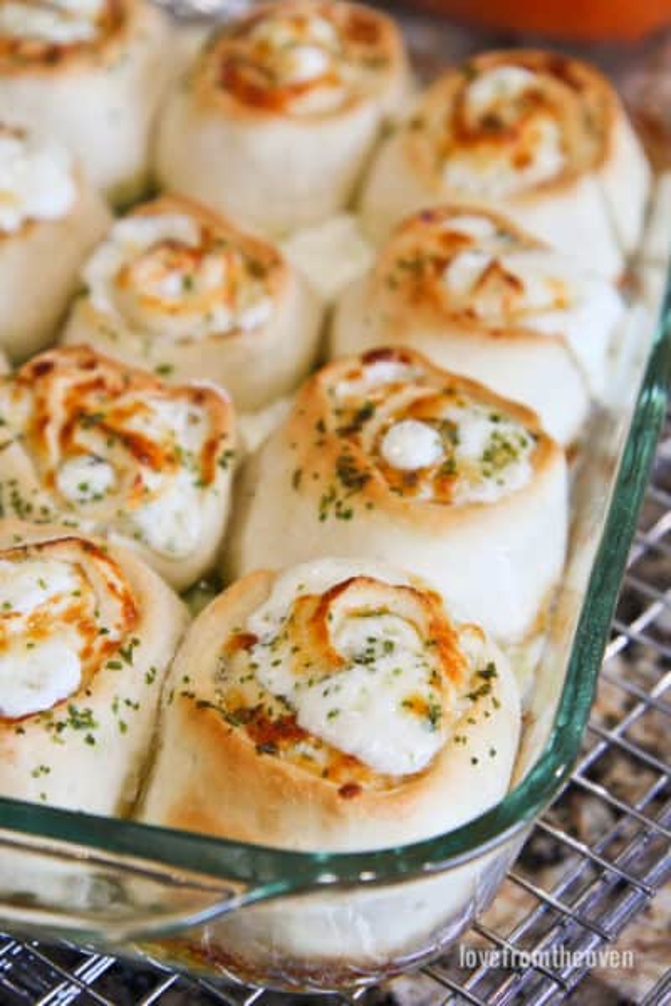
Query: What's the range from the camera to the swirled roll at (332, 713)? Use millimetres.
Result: 414 millimetres
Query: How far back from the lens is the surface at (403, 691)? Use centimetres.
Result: 41.8 centimetres
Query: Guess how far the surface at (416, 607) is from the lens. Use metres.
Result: 0.438 metres
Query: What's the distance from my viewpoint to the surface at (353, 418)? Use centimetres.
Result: 48.6 centimetres
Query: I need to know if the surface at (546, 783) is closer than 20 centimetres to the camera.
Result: No
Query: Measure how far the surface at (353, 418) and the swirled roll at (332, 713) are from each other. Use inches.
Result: 3.7 inches
